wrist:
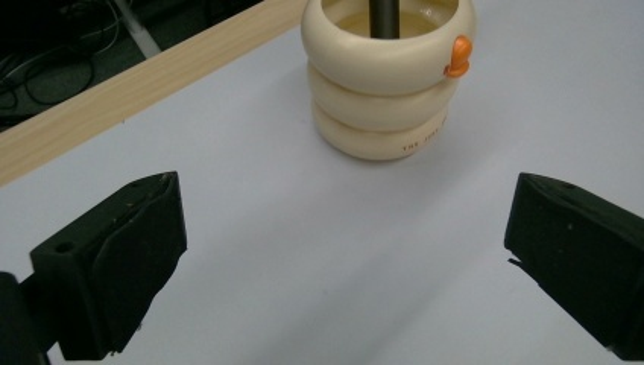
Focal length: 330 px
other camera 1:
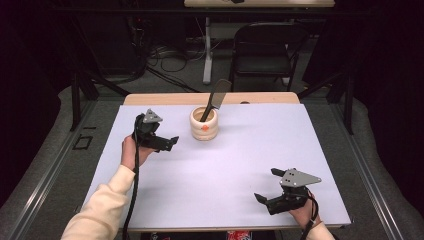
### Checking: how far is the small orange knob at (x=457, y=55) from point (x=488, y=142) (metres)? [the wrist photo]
0.103 m.

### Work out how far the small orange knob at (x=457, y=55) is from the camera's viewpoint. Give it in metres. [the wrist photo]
0.172 m.

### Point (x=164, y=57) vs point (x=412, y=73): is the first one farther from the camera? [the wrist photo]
Yes.

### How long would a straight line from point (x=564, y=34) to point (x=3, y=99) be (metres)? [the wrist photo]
1.817 m.

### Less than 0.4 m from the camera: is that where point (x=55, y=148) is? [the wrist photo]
Yes.

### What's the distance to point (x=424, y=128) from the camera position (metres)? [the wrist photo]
0.225 m.

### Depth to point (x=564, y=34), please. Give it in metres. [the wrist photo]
0.308 m.

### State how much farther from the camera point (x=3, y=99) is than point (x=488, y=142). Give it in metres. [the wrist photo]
1.061 m.

